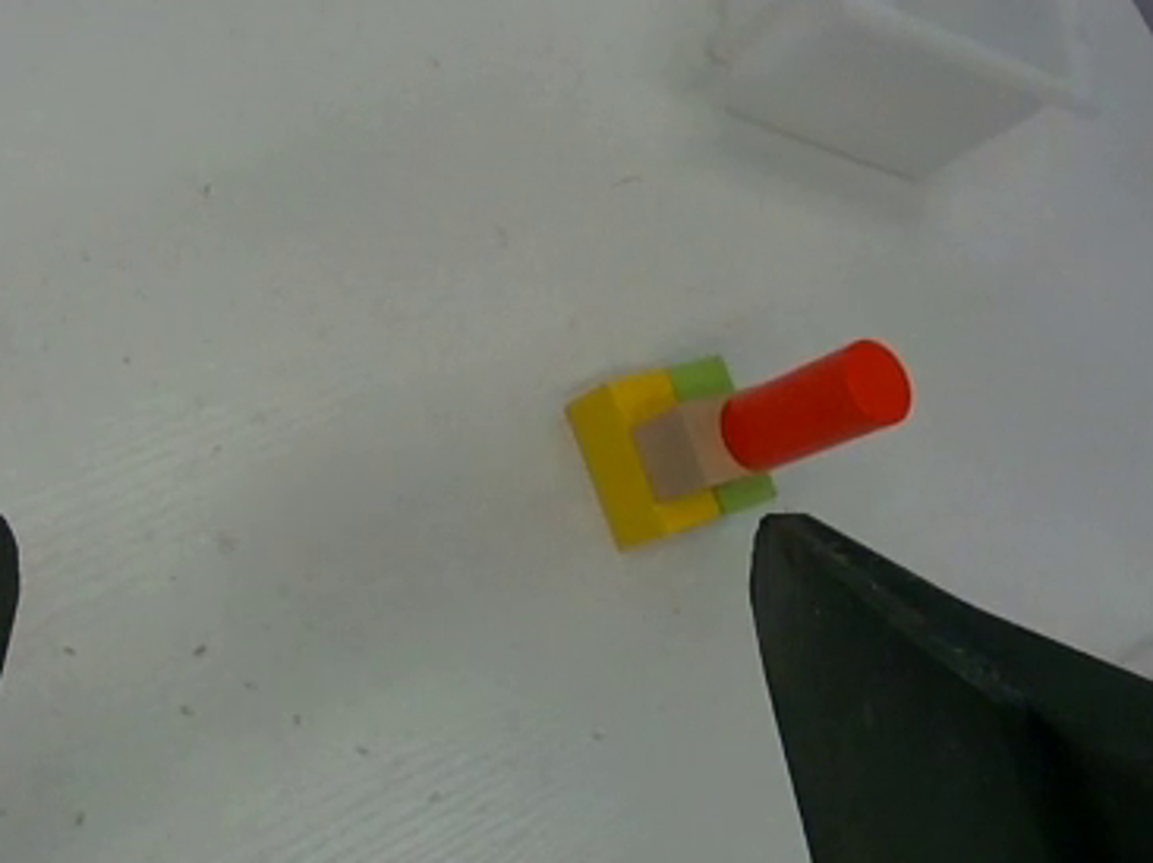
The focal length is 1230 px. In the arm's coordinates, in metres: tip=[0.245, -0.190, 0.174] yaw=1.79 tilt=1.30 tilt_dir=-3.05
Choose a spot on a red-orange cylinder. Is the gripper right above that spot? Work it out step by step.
Red-orange cylinder: pixel (848, 395)
Where the gripper would land: (87, 776)
Error right in the picture ≈ 0.164 m
Error up in the picture ≈ 0.093 m
Picture right, in the arm's axes = (cos(yaw), sin(yaw)) = (cos(1.79), sin(1.79)) = (-0.217, 0.976)
Picture up, in the arm's axes = (-sin(yaw), cos(yaw)) = (-0.976, -0.217)
Move = error right × picture right + error up × picture up = 0.164 × (-0.217, 0.976) + 0.093 × (-0.976, -0.217) = (-0.126, 0.140) m
Goal = tip + move = (0.245, -0.190) + (-0.126, 0.140) = (0.119, -0.050) m
Length of the move = √((-0.126)² + 0.140²) = 0.188 m
Lined up (within 0.02 m)? 0.188 ≥ 0.02, so no
